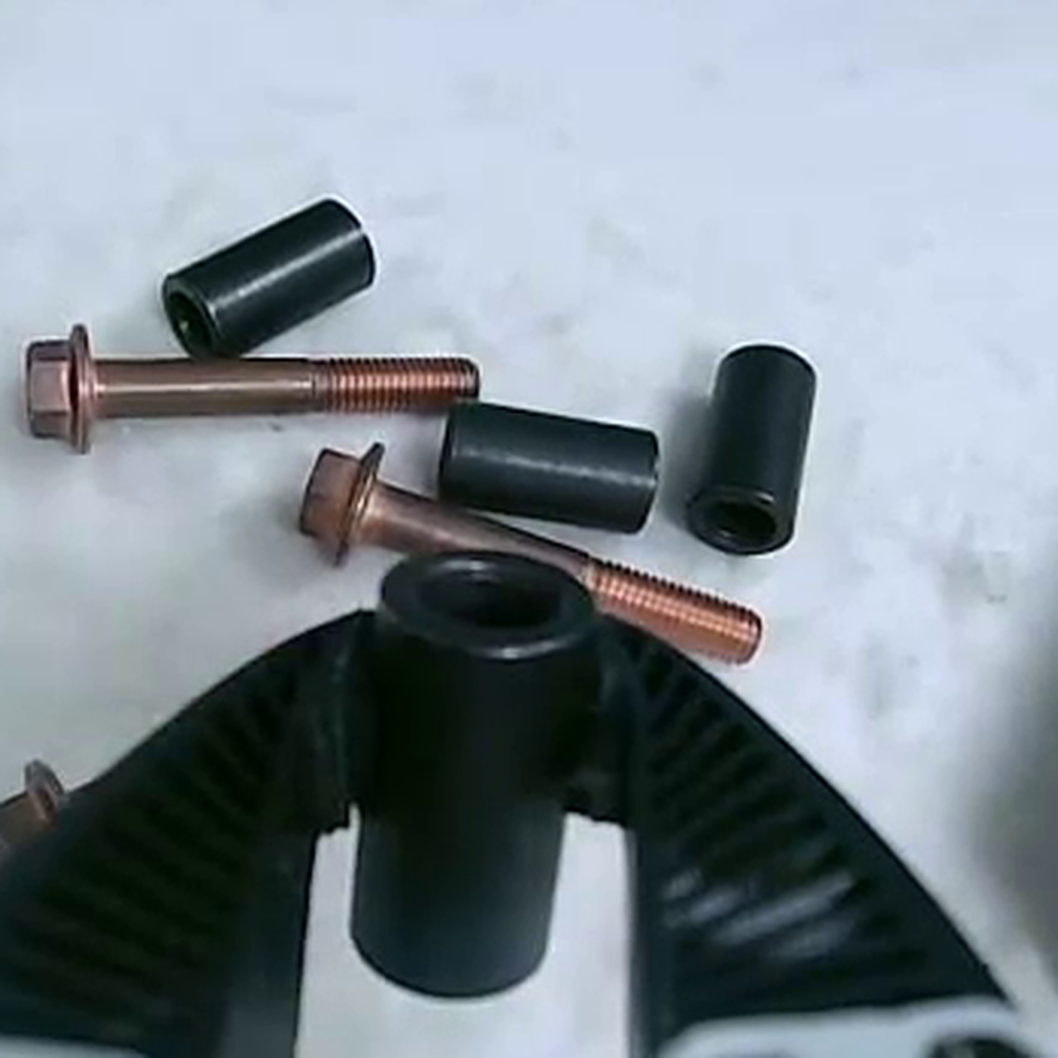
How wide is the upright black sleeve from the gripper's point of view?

Something like 1.9cm.

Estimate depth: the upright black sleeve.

The camera is 12.3cm from the upright black sleeve.

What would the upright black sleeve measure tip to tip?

Around 4.3cm long.

